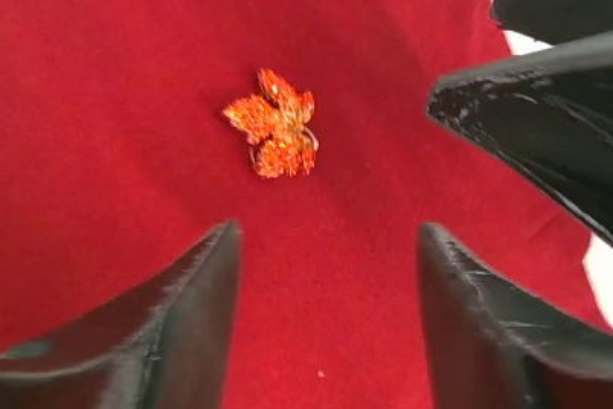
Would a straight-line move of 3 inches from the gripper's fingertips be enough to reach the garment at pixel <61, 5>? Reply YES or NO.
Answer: NO
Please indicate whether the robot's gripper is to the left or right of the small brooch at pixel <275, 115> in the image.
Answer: right
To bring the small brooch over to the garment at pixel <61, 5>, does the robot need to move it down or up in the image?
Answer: up
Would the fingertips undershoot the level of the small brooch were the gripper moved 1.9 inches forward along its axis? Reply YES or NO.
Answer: YES
